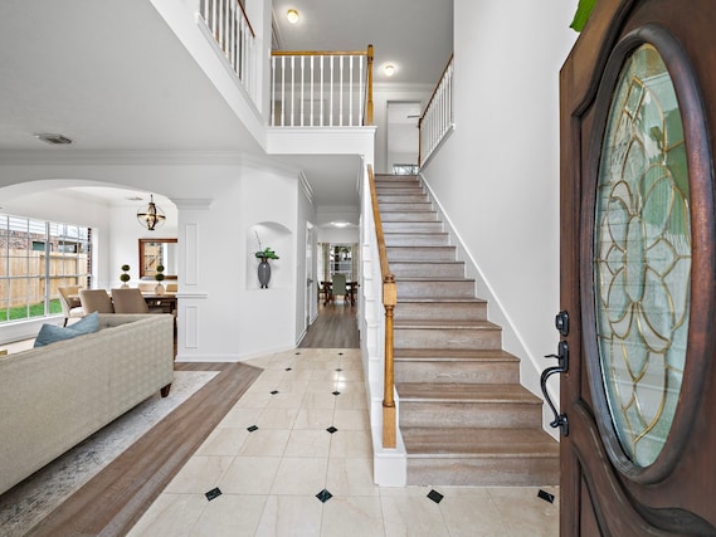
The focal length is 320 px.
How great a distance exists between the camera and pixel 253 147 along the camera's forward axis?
12.8ft

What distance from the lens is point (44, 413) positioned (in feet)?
5.87

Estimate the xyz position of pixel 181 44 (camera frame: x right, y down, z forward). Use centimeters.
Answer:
(-114, -144, 203)

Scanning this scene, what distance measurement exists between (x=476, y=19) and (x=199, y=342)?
190 inches

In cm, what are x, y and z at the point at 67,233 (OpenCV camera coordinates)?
(-612, -74, 656)

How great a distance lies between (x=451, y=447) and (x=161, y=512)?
5.36 ft

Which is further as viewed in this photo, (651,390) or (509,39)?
(509,39)

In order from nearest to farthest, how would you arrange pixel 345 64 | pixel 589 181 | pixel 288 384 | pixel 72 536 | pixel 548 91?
pixel 589 181 → pixel 72 536 → pixel 548 91 → pixel 288 384 → pixel 345 64

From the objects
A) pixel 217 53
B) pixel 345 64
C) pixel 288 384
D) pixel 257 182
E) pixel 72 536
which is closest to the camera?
pixel 72 536

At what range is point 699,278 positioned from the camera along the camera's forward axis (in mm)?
471

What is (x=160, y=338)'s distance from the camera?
9.51 feet

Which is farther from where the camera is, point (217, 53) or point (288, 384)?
point (288, 384)

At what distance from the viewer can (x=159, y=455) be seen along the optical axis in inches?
83.8

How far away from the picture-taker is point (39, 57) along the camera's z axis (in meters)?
2.10

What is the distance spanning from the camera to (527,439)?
2.02m

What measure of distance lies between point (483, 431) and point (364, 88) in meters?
6.67

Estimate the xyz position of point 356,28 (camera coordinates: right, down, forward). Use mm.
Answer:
(-35, -4017, 5378)

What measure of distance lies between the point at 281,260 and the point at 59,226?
5.21 meters

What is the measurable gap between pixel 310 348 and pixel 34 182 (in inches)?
168

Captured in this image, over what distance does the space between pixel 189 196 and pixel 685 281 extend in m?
4.56

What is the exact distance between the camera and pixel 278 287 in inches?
185

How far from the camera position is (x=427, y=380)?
92.9 inches

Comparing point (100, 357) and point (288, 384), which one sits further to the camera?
point (288, 384)
